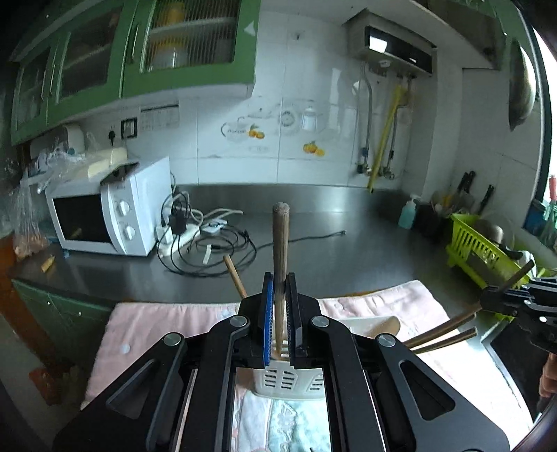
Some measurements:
### The white slotted utensil caddy at x=289, y=379 is how far from the camera?
About 21.5 cm.

### What's the z-distance of the white microwave at x=104, y=212 from the camera?
About 44.3 cm.

### Is the point at x=172, y=347 out past 4 cm from the camera? Reply YES or NO.
YES.

### I need to know: is the point at x=201, y=99 nearer the camera than the point at x=137, y=315 is? Reply YES or NO.
NO.

